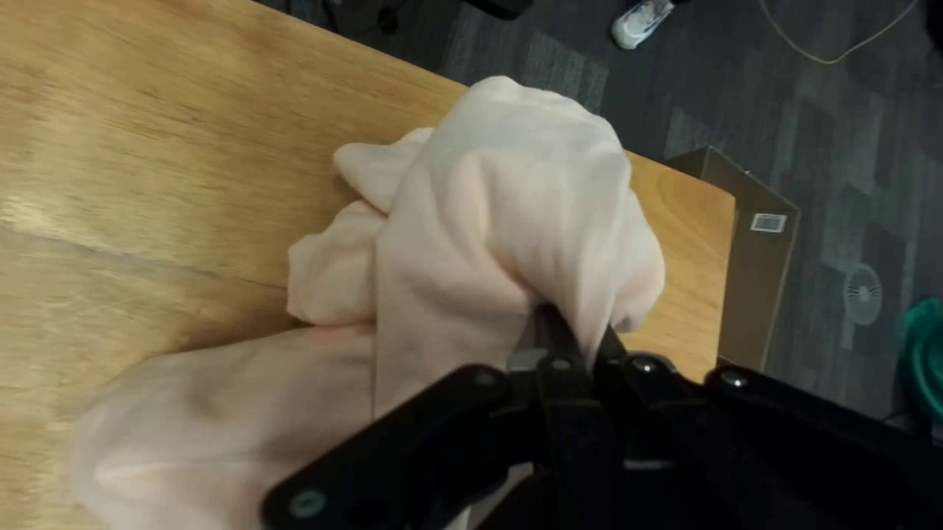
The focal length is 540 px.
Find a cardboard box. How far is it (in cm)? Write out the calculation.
Pixel: (768, 214)
Edge pixels: (724, 155), (772, 334)
Size in pixels = sqrt((772 - 724)**2 + (334 - 155)**2) = 185 px
Real size ~ 46.0 cm
Depth = focal length * real size / size in pixels = 540 * 46.0 / 185 = 134.3 cm
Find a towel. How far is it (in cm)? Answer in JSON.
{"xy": [496, 227], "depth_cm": 16.1}
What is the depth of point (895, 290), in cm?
205.4
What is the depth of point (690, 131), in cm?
165.7
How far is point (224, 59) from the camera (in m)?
0.28
